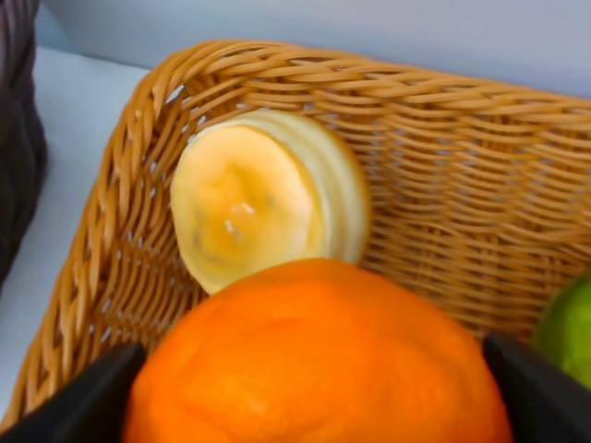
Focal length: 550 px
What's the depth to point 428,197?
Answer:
Approx. 0.230 m
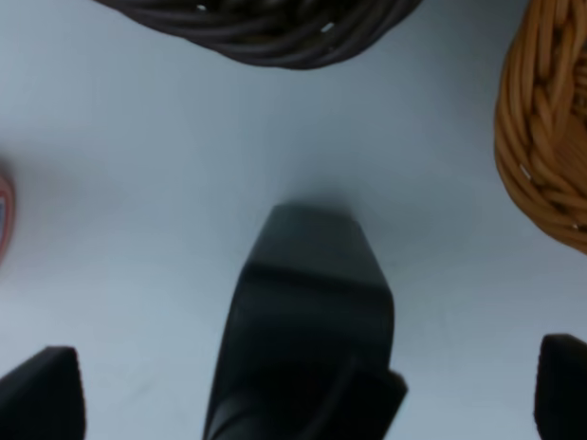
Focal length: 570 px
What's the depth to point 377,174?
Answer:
Approx. 0.219 m
